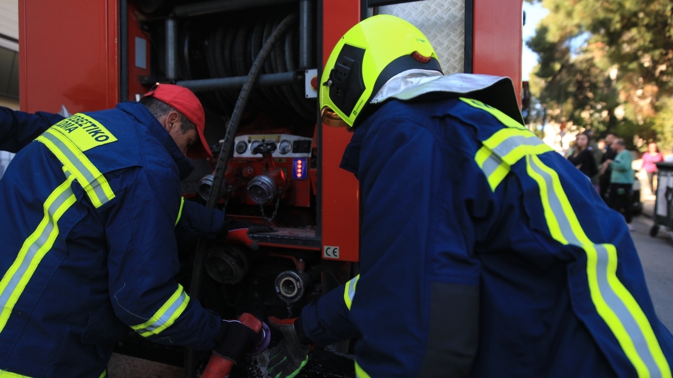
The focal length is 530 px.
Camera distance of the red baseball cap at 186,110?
The camera is 154.4 cm from the red baseball cap at 186,110.
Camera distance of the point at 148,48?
The camera is 211.0 cm from the point at 148,48.
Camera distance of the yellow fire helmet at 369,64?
The camera is 113.0 cm from the yellow fire helmet at 369,64.
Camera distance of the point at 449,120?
The camera is 93.7 cm from the point at 449,120.
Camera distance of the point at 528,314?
The camera is 90.6 cm from the point at 528,314.
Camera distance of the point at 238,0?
The camera is 188.7 cm from the point at 238,0.
